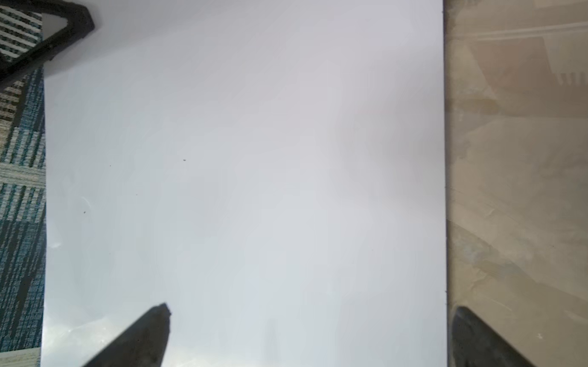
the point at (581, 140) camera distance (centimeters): 13.3
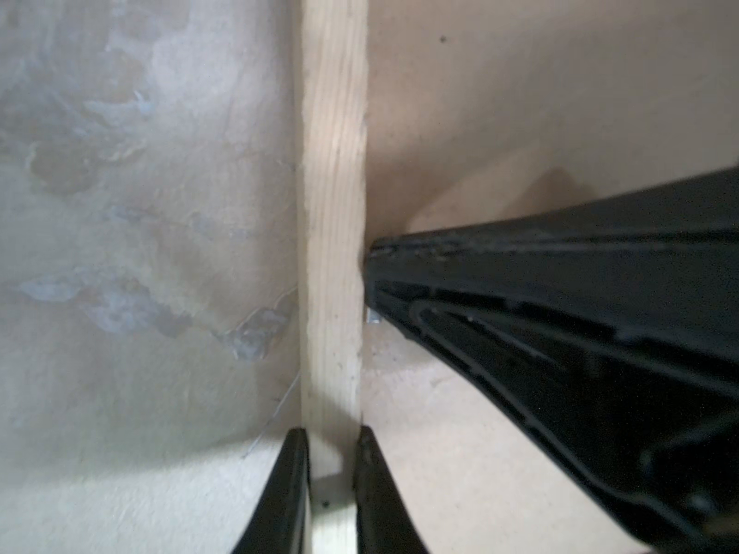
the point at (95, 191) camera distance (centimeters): 7.0
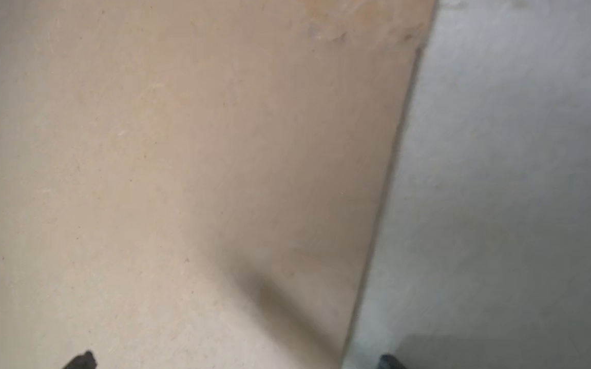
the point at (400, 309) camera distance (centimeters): 10.5
